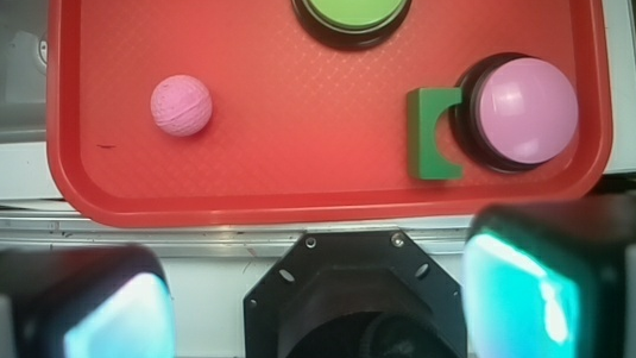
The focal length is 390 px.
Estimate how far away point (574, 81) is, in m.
0.30
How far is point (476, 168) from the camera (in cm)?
29.0
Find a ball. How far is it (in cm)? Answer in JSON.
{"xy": [183, 105], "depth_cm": 26.2}
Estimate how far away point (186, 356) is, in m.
0.29
